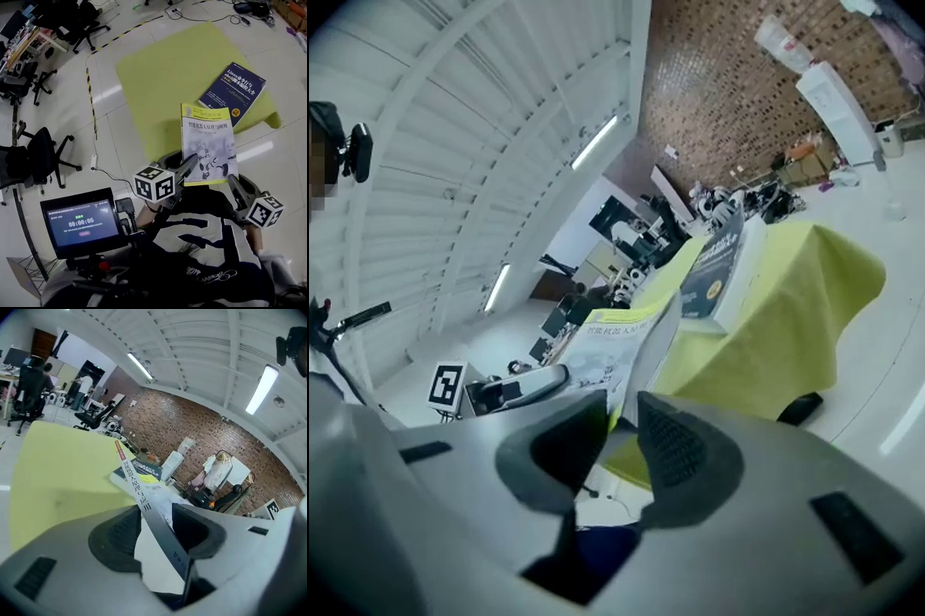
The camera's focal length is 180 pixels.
The camera is separated from pixel [708, 283] by 0.30 m.
The camera sees the blue book at [715, 271] at a depth of 0.30 m.
The image puts pixel [550, 316] at a depth of 3.57 m.
The estimated depth of pixel [724, 319] from the camera is 0.24 m.
Pixel [550, 316] lies at a distance from the blue book at [715, 271] of about 3.61 m.
The distance between the lens and pixel [597, 265] is 5.91 m.
Pixel [487, 324] lies at roughly 4.01 m from the camera.
The difference in camera distance, pixel [559, 206] minus pixel [456, 350], is 0.73 m.
